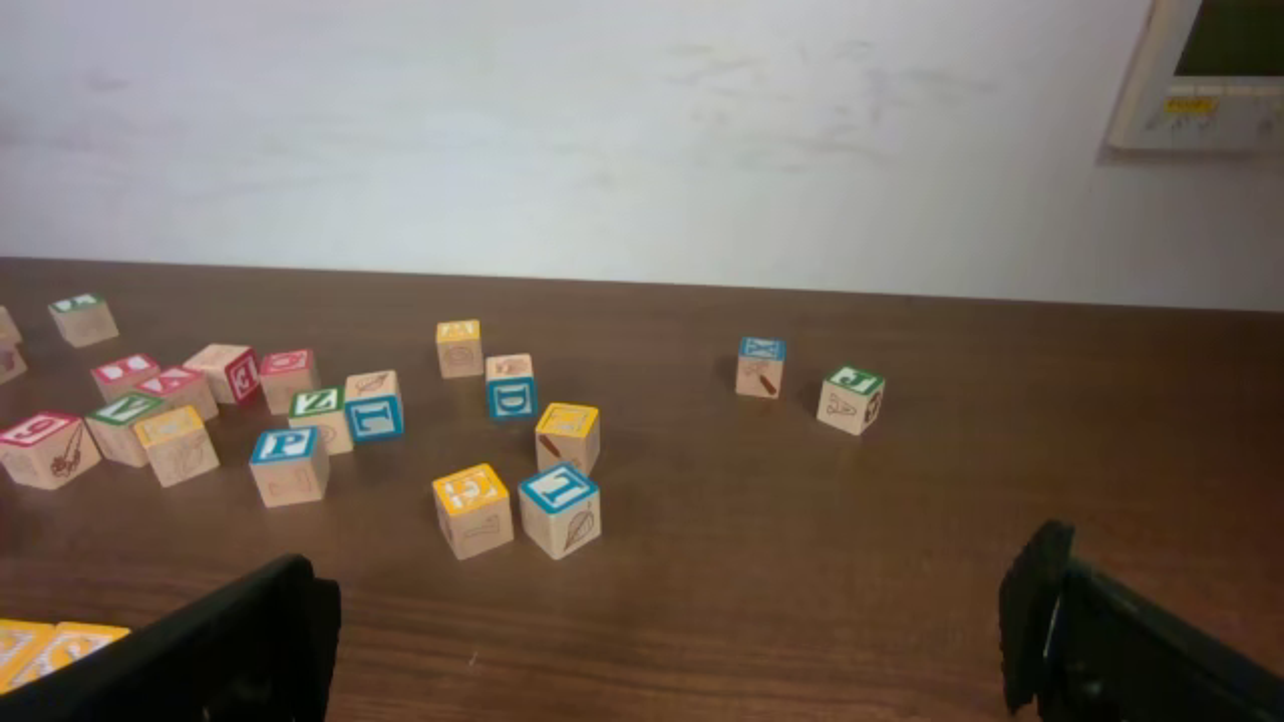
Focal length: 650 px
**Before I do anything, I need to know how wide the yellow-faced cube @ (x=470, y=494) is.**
From the image, the width of the yellow-faced cube @ (x=470, y=494) is estimated at 3.3 centimeters.

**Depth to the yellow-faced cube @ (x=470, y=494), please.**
The estimated depth of the yellow-faced cube @ (x=470, y=494) from the camera is 32.4 centimeters.

